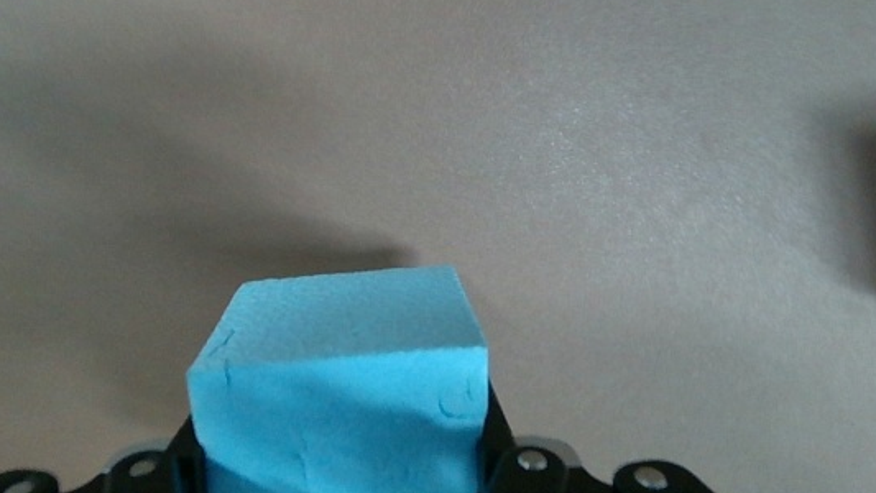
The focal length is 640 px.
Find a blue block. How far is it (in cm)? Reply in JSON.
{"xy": [337, 388], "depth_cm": 12.1}
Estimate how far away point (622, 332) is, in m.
0.206
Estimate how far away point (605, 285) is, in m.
0.205
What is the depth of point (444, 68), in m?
0.200
